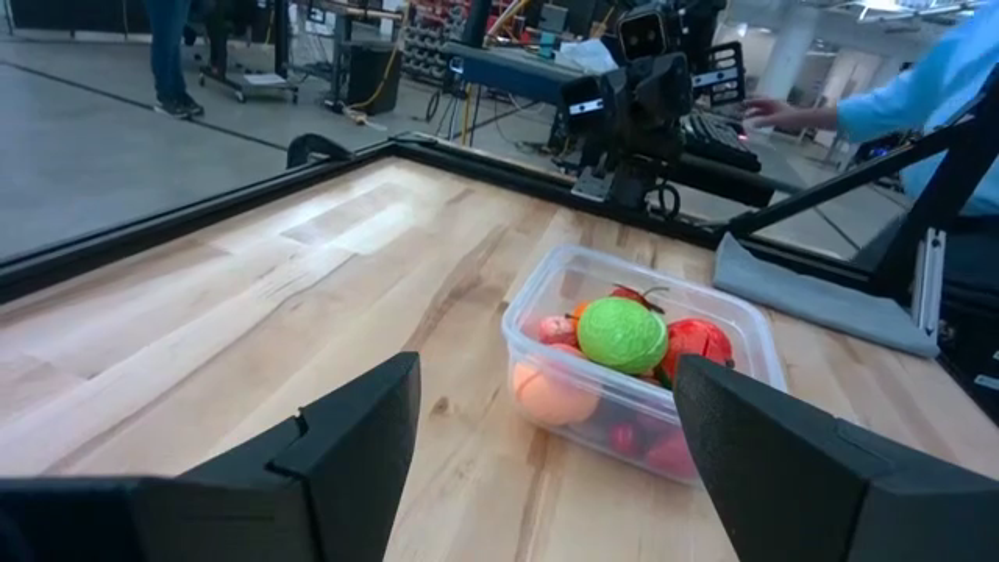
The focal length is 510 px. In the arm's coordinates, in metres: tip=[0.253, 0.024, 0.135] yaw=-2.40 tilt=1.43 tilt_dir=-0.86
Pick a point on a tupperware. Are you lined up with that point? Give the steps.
Tupperware: pixel (523, 313)
Going straight down, the gripper lands: below the picture
Gap right in the picture ~ 0.025 m
Gap up in the picture ~ 0.204 m
Picture right, in the arm's axes = (cos(yaw), sin(yaw)) = (cos(-2.40), sin(-2.40)) = (-0.737, -0.675)
Picture up, in the arm's axes = (-sin(yaw), cos(yaw)) = (0.675, -0.737)
Move = gap right * picture right + gap up * picture up = 0.025 * (-0.737, -0.675) + 0.204 * (0.675, -0.737) = (0.119, -0.167) m
Target = tip + move = (0.253, 0.024) + (0.119, -0.167) = (0.372, -0.143) m
Distance to move = sqrt(0.119**2 + (-0.167)**2) = 0.205 m
Lined up (within 0.02 m)? 0.205 >= 0.02, so no
